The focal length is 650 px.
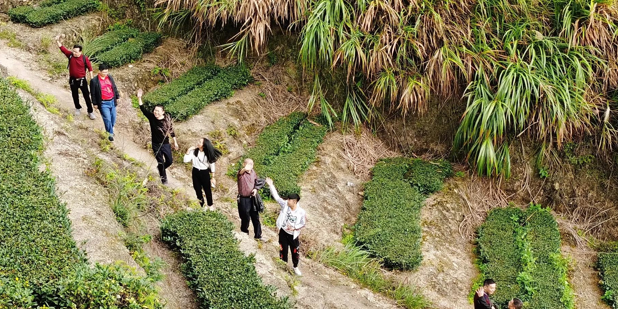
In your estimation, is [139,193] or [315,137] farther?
[315,137]

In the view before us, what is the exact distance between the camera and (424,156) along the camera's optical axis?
15.1 m

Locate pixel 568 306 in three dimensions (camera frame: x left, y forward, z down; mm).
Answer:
(-4784, 12327, 2831)

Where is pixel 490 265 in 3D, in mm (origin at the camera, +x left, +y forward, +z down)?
(-3499, 12811, 2172)

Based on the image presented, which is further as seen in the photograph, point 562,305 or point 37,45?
point 37,45

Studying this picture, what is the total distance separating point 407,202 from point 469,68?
119 inches

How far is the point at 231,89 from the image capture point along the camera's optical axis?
1487 cm

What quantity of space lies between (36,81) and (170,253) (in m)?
6.02

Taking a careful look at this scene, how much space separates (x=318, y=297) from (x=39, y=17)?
387 inches

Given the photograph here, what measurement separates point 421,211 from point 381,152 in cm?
190

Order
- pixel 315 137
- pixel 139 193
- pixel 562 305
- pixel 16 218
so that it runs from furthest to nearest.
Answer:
pixel 315 137
pixel 562 305
pixel 139 193
pixel 16 218

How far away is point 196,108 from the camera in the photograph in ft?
45.4

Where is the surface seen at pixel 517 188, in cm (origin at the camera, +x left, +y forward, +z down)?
(-452, 1461, 76)

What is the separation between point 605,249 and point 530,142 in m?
2.77

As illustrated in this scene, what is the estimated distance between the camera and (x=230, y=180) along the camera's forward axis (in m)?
13.0

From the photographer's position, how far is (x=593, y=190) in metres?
14.7

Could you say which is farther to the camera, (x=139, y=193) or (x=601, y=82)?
(x=601, y=82)

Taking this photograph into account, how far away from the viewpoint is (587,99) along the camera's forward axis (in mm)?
13883

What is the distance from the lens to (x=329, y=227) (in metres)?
12.8

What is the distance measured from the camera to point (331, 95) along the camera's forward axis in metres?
15.1

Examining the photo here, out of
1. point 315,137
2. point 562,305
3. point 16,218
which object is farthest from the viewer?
point 315,137

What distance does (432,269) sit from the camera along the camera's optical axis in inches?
497

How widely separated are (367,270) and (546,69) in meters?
5.58
